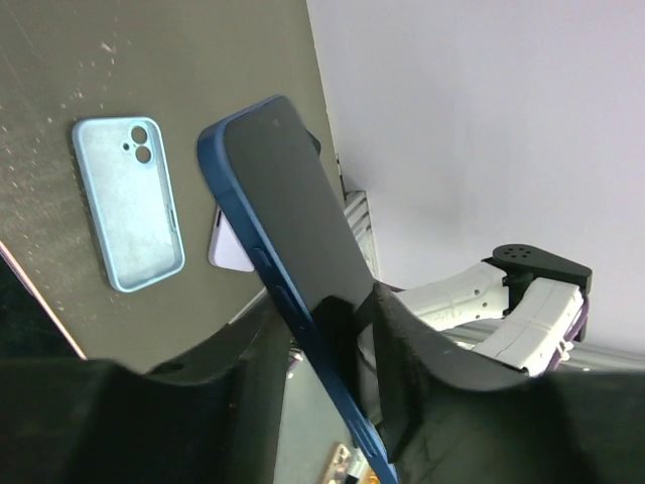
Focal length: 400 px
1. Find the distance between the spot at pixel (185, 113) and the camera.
About 40.2cm.
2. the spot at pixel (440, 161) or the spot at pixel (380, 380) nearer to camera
The spot at pixel (380, 380).
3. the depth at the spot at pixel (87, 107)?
About 32.0cm.
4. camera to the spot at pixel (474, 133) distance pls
About 59.4cm.
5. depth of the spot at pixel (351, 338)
About 13.3cm.
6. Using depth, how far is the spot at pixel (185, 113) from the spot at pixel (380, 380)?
About 37.0cm.
